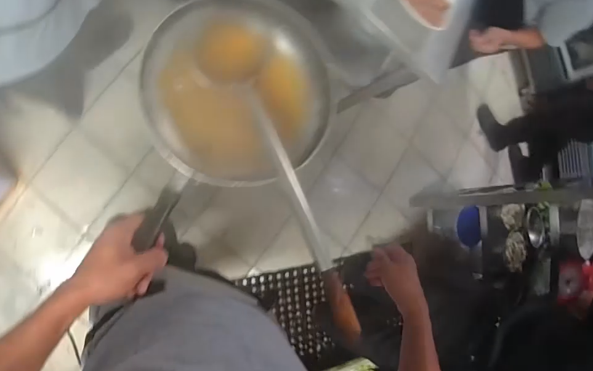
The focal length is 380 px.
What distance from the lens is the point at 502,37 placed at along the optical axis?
834 mm

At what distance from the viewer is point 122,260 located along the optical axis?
387 mm

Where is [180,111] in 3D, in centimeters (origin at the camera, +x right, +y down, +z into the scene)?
(-16.7, -10.8, 52.7)

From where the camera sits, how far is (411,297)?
0.58 metres

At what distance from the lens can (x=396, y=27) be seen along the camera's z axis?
0.77 metres

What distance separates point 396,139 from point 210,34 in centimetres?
129.7

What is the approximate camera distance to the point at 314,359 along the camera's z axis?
1.59 m

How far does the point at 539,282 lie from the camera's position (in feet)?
4.22

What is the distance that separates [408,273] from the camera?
0.61m

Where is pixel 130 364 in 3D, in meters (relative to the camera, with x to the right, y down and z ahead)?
(-0.172, 0.200, 0.352)

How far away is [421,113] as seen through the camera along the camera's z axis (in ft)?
5.77

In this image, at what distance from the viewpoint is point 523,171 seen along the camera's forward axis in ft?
7.12

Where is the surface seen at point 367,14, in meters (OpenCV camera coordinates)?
(0.174, -0.381, 0.793)

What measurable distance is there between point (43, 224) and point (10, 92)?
0.55m
